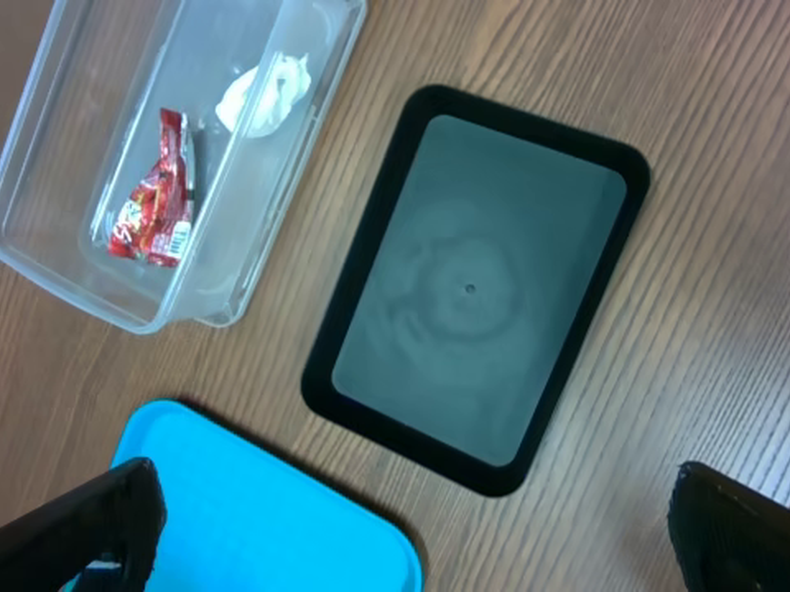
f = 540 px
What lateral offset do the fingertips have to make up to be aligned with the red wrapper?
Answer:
Left by 23 centimetres.
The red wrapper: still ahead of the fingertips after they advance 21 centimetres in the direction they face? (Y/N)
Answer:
Y.
